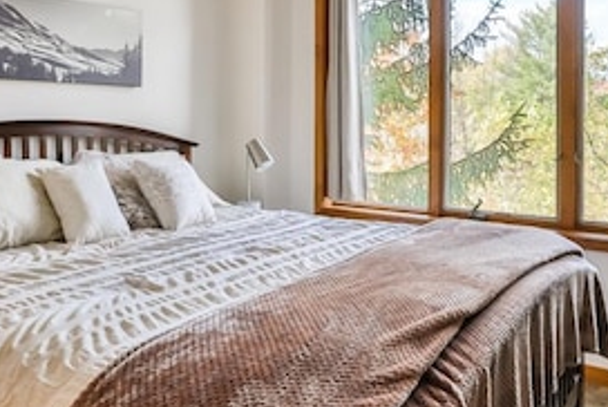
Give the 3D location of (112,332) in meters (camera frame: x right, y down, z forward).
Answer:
(-0.43, 0.28, 1.45)

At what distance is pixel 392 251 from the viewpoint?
229cm

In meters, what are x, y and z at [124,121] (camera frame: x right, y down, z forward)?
(-1.03, -0.48, 3.56)

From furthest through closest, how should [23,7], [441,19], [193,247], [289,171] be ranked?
1. [289,171]
2. [441,19]
3. [23,7]
4. [193,247]

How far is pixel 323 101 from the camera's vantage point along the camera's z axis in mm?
4165

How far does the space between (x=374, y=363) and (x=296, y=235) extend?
1.36 metres

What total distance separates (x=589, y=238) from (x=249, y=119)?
7.08 ft

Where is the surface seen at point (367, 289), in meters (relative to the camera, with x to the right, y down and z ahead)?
(0.17, 0.22, 1.78)

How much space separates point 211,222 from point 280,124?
1.48m

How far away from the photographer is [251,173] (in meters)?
4.31

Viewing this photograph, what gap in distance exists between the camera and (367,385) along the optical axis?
4.09 feet

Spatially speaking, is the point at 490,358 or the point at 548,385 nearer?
the point at 490,358

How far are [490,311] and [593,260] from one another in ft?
6.17

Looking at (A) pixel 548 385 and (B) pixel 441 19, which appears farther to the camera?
(B) pixel 441 19

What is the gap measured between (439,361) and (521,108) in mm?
2437

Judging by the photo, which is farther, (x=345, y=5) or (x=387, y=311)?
(x=345, y=5)

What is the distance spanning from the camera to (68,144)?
10.5 ft

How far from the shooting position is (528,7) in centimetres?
343

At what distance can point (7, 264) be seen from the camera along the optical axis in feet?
7.03

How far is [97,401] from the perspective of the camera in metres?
1.18

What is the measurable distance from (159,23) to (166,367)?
2.89m

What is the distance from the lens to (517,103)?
3.54 meters

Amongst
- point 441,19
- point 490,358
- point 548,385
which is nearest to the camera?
point 490,358
